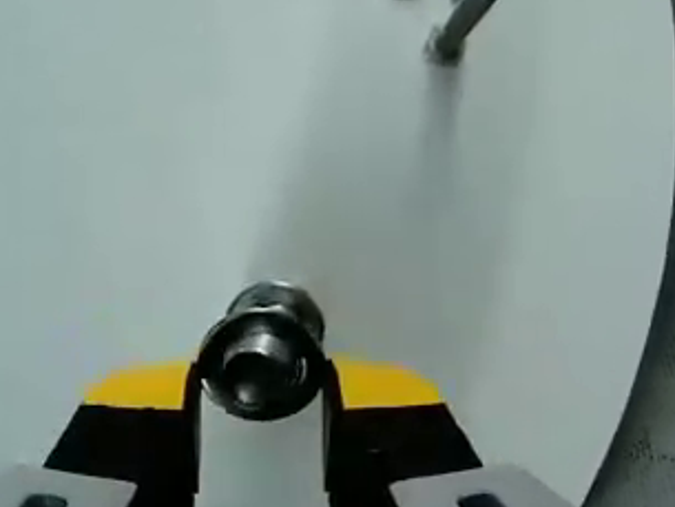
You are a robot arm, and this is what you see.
What is the depth value of the spot at pixel 21,36? Roughly is fine. It's 17 centimeters away.
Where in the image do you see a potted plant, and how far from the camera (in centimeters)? I can't see the potted plant here.
Estimate how far from the lens the round white table at 71,60 is. Roughly is fine. Roughly 17 centimeters.
